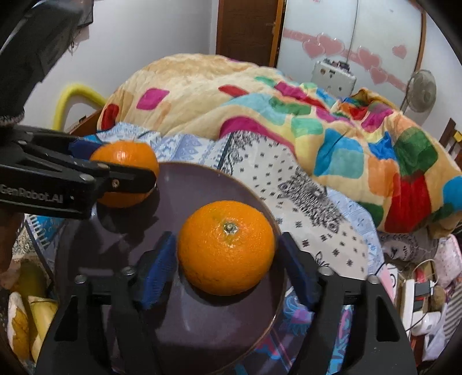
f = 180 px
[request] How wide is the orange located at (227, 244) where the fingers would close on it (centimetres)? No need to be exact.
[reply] 6 cm.
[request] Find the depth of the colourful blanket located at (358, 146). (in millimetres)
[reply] 334 mm.
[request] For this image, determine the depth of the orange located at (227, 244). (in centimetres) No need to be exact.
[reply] 8 cm.
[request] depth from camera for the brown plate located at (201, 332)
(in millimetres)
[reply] 91 mm.
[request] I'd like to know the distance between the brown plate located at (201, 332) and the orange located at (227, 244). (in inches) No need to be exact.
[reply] 3 in.
